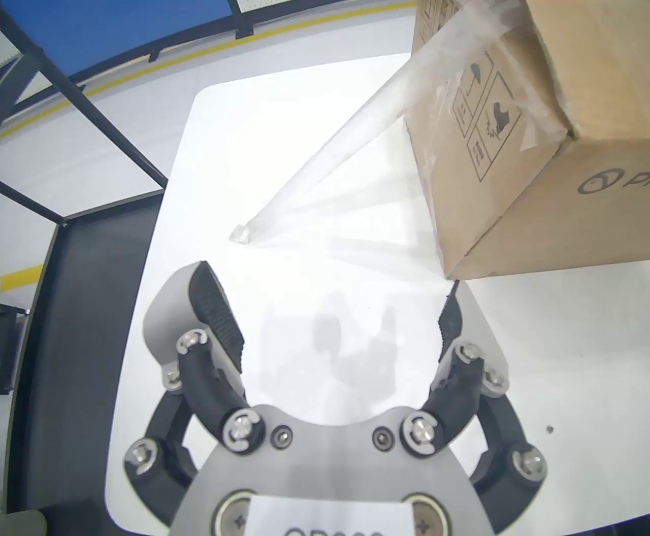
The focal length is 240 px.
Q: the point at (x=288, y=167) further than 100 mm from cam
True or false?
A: True
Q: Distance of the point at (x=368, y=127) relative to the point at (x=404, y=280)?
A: 136 mm
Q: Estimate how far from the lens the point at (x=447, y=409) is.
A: 65 mm
